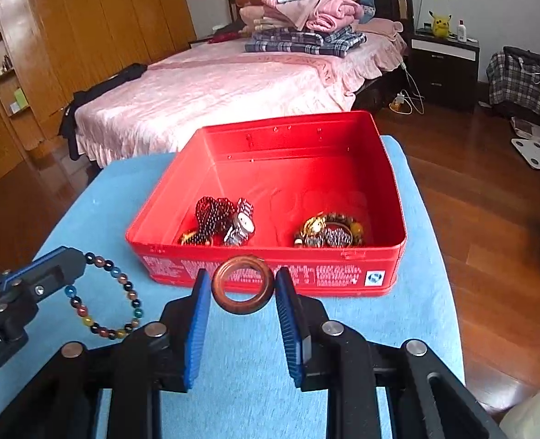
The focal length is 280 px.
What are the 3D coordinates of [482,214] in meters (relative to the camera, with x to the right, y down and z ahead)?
(0.849, -0.006, 0.883)

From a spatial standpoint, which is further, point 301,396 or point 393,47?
point 393,47

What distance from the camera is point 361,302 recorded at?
23.1cm

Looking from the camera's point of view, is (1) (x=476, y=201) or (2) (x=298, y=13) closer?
(1) (x=476, y=201)

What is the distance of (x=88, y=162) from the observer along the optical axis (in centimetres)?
198.6

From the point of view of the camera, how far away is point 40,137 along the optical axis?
2.25 meters

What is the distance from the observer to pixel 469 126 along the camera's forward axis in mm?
1340

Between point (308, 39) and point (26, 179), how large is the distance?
2.82 metres

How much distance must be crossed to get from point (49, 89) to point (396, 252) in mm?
3291

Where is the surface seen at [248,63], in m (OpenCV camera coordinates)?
(-0.086, -0.699, 1.133)

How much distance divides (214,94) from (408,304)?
868 millimetres

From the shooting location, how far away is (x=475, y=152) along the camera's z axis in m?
1.16

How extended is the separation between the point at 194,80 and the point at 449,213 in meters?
1.18

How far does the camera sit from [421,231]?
0.27 m

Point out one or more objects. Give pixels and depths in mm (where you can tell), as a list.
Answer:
- wooden floor (481, 185): 990 mm
- blue cloth-covered table (252, 373): 201 mm
- brown wooden ring (243, 262)
- pink bed (234, 89): 882 mm
- watch (243, 226): 295 mm

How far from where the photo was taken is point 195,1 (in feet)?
8.84

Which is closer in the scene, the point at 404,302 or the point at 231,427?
the point at 231,427

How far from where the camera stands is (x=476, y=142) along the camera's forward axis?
3.984 ft
